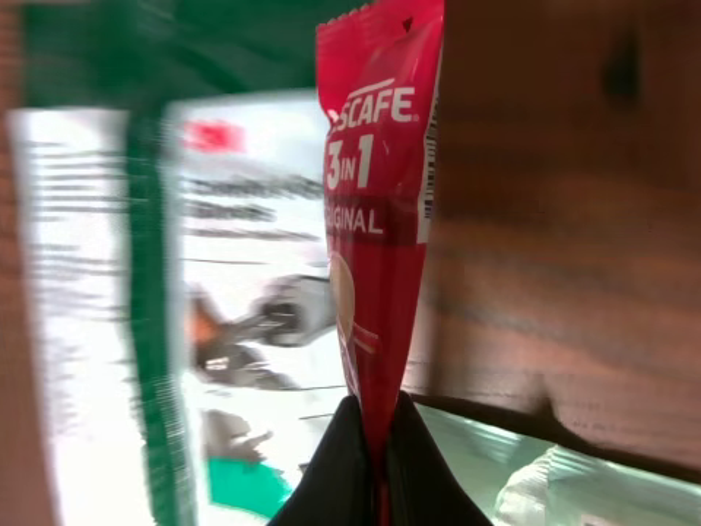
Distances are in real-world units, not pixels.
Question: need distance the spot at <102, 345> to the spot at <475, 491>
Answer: 12.9 cm

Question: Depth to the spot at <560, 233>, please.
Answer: 12.9 cm

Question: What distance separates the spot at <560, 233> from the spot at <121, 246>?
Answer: 13.5 cm

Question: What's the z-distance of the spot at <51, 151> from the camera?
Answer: 16.7 cm

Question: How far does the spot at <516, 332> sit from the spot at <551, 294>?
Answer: 1.5 cm

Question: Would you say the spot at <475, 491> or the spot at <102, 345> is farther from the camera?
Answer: The spot at <102, 345>

